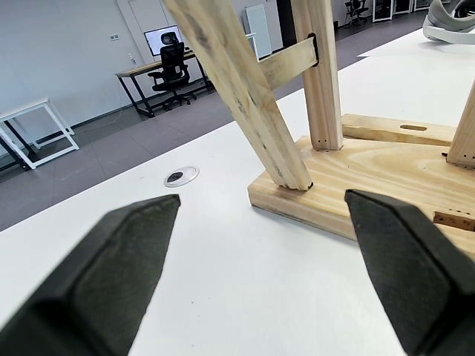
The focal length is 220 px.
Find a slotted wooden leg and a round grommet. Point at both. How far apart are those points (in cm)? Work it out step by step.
Slotted wooden leg: pixel (208, 22), depth ~ 14.2 cm
Round grommet: pixel (185, 174), depth ~ 38.3 cm
Gap in the image plane ~ 11.2 cm
Depth gap = 38.3 - 14.2 = 24.1 cm
Total distance = sqrt(gap in the image plane**2 + depth gap**2) = sqrt(11.2**2 + 24.1**2) = 26.6 cm
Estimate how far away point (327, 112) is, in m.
0.26
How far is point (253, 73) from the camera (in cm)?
16.2
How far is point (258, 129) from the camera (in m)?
0.19
